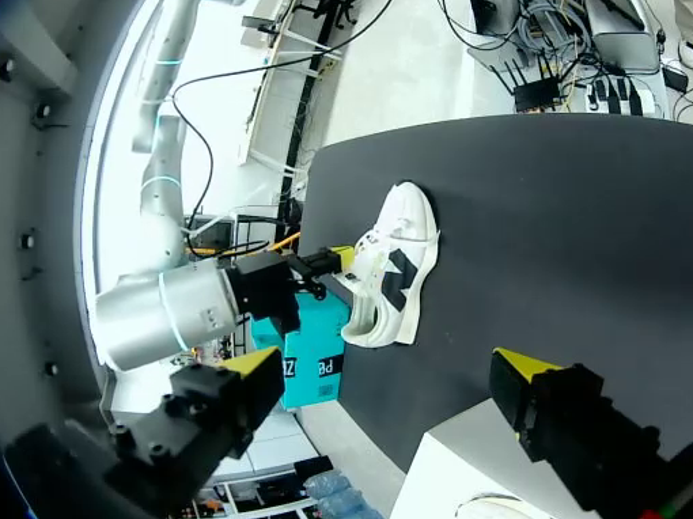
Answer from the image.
Quick one: is the shoe under 0.056 m wide?
nope
What does the shoe measure lengthwise in metres? Just the number.
0.285
Find which of the shoebox and the shoe lies farther from the camera.
shoe
